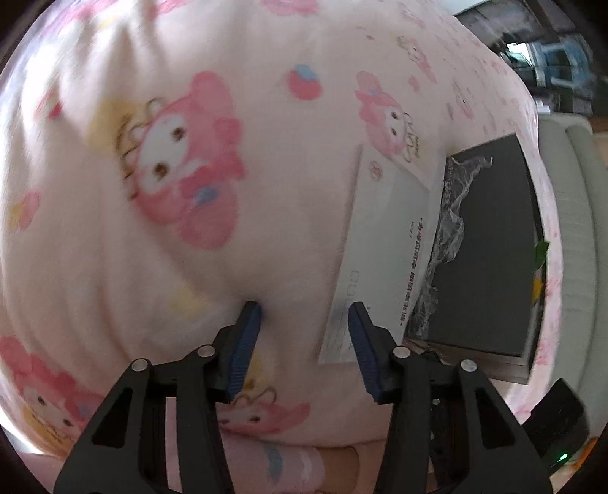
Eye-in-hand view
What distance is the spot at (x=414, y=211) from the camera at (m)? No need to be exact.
~0.16 m
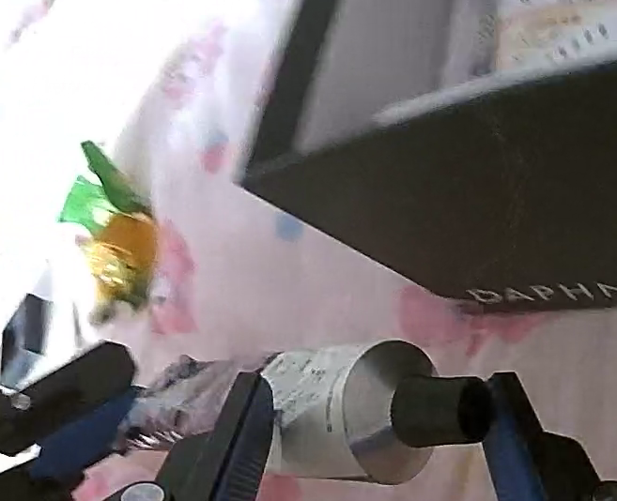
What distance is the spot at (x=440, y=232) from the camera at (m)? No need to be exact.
~0.16 m
